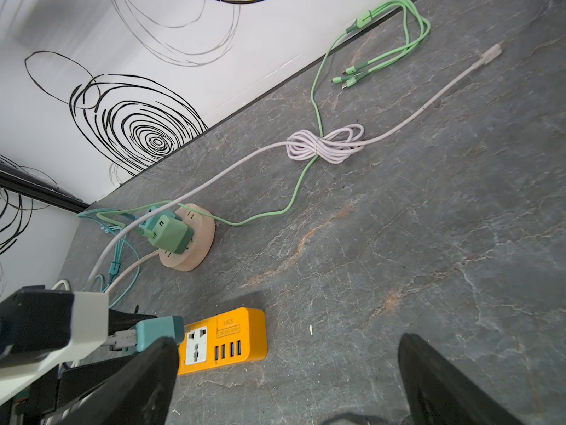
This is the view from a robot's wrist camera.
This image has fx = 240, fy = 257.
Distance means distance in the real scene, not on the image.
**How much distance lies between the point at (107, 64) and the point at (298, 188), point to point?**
They're about 44.8 centimeters apart.

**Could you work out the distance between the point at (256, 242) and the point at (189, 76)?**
My estimate is 35.7 centimeters.

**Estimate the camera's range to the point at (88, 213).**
I'd estimate 72.6 centimeters.

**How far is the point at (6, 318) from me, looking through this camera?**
It's roughly 13.6 centimeters from the lens.

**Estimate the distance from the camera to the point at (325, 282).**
The camera is 25.5 centimeters from the point at (325, 282).

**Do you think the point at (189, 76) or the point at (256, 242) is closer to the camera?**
The point at (256, 242).

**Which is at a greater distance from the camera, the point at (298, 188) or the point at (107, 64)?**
The point at (107, 64) is further.

